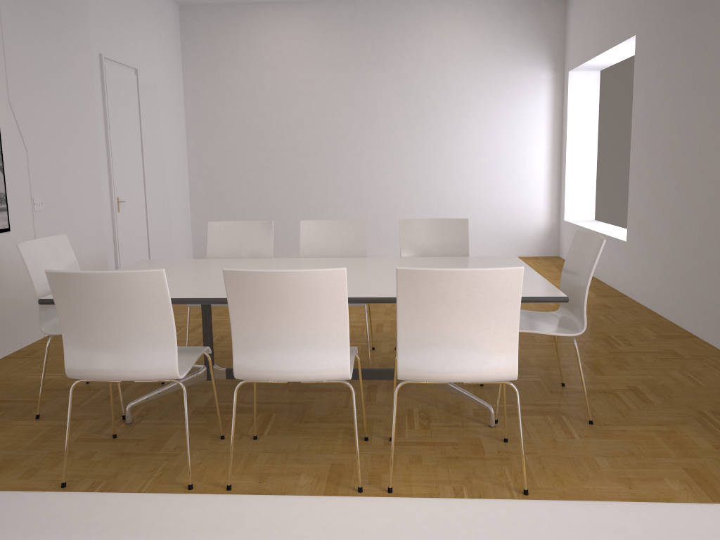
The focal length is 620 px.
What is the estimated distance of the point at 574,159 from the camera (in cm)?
824

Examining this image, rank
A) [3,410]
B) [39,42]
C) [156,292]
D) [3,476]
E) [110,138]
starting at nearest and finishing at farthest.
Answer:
[156,292], [3,476], [3,410], [39,42], [110,138]

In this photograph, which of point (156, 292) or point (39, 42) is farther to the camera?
point (39, 42)

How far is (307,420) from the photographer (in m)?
3.24

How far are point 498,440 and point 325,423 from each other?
2.85 ft

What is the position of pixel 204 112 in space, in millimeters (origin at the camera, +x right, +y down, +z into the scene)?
(-2158, -2015, 8675)

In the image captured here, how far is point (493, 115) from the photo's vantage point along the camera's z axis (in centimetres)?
844

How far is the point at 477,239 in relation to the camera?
870 centimetres

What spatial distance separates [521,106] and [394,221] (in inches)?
90.8

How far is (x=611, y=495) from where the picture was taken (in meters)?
2.46

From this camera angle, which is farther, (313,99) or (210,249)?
(313,99)

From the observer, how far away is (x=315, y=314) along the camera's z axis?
7.92 ft

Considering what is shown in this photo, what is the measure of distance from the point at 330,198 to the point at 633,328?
483 centimetres

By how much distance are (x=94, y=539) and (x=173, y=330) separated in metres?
1.78

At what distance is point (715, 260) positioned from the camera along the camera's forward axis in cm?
436

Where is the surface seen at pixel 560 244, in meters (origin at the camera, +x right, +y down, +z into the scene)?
(2.76, -0.17, 8.59)

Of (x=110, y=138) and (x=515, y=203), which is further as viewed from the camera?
(x=515, y=203)

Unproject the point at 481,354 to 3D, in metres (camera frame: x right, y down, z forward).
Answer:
(0.47, 0.38, 2.42)

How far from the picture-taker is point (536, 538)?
75 centimetres

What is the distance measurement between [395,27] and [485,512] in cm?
828

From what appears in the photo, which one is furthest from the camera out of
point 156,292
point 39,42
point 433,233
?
point 39,42

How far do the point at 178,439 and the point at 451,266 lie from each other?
1717mm

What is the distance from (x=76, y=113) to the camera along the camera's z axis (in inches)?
215
